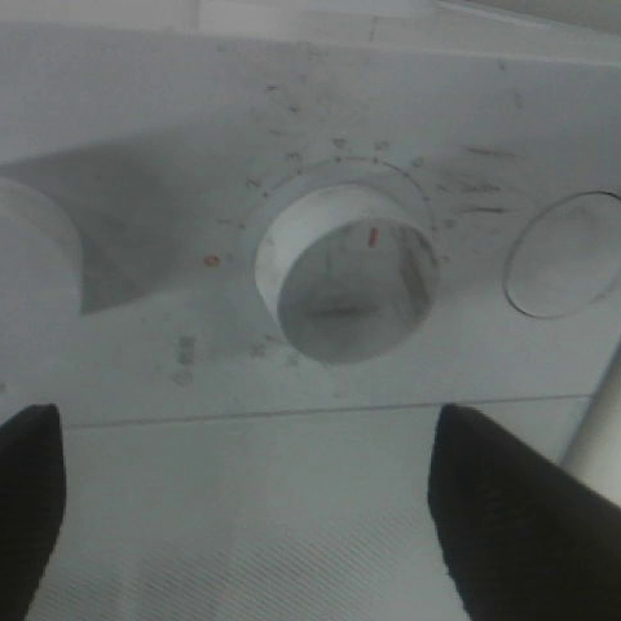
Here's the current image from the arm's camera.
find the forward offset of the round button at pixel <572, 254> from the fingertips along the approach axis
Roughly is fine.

Approximately 5 cm.

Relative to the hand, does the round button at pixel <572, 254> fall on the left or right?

Right.

